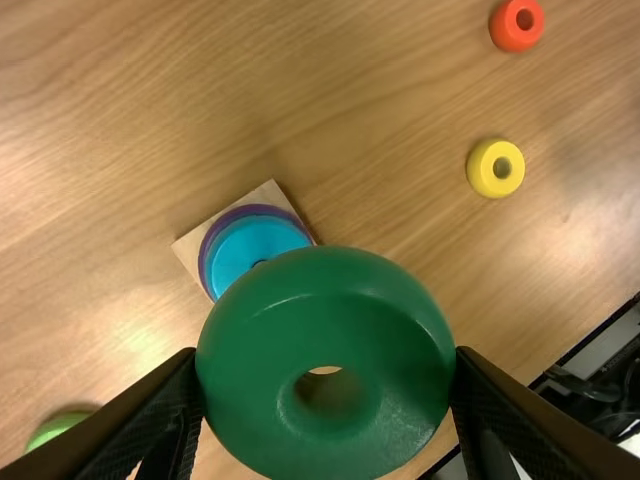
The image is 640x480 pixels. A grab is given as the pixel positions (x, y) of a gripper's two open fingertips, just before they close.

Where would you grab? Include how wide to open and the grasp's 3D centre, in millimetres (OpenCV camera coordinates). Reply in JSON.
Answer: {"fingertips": [[486, 129], [493, 210]], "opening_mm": 69, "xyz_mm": [142, -58, 333]}

